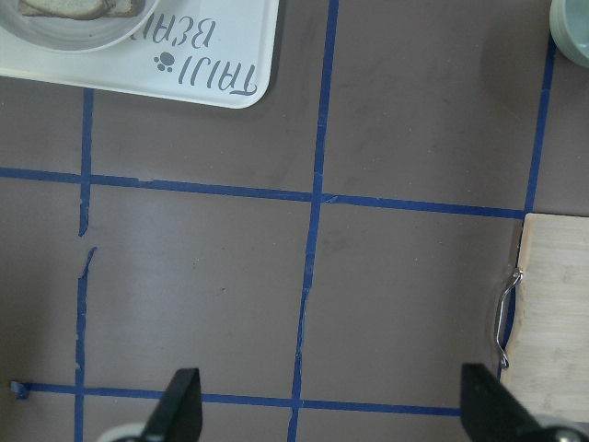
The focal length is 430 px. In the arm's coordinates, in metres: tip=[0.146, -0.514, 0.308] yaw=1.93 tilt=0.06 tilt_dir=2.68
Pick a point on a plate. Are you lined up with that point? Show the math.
Plate: at (50, 32)
Going straight down, the gripper lands at: (295, 255)
Error right in the image ~ -0.240 m
Error up in the image ~ 0.234 m
Image right, in the arm's axes = (cos(yaw), sin(yaw)) = (cos(1.93), sin(1.93)) = (-0.352, 0.936)
Image up, in the arm's axes = (-sin(yaw), cos(yaw)) = (-0.936, -0.352)
Move = error right * image right + error up * image up = -0.240 * (-0.352, 0.936) + 0.234 * (-0.936, -0.352) = (-0.135, -0.307) m
Goal = tip + move = (0.146, -0.514) + (-0.135, -0.307) = (0.011, -0.821) m
Length of the move = sqrt((-0.135)**2 + (-0.307)**2) = 0.335 m
Lined up (within 0.02 m)? 0.335 >= 0.02, so no
